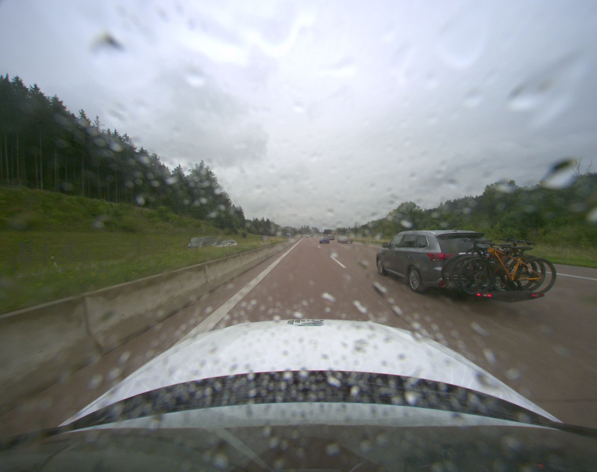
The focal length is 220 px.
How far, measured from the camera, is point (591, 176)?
47104 mm

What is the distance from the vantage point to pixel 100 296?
3.17m

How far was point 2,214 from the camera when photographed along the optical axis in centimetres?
2483

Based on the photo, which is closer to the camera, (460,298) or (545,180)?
(460,298)

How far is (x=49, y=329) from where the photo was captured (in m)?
2.51

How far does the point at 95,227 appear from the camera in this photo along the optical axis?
35.7 m

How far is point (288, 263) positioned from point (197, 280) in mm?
7081

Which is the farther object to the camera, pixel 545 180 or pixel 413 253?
pixel 545 180

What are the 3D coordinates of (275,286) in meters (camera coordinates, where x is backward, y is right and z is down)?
(-6.84, -0.82, 1.57)

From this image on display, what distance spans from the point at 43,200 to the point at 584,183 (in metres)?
101

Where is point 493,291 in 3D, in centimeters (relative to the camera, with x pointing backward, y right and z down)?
(-355, 304, 89)

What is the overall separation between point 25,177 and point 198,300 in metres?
71.8

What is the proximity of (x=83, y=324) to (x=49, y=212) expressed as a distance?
4650cm

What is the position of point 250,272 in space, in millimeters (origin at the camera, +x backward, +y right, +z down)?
(-9819, -2275, 1626)

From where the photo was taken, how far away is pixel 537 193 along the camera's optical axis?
4949 centimetres

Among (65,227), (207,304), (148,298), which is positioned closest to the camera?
(148,298)

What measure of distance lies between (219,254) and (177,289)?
3130 mm

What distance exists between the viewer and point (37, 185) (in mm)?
45228

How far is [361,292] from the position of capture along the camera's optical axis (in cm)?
598

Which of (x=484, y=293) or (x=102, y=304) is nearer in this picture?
(x=102, y=304)

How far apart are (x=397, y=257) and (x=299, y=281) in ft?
10.7

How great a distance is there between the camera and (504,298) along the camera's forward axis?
10.8 ft

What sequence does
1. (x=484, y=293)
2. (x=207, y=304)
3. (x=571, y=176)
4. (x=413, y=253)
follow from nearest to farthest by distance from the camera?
(x=484, y=293)
(x=207, y=304)
(x=413, y=253)
(x=571, y=176)
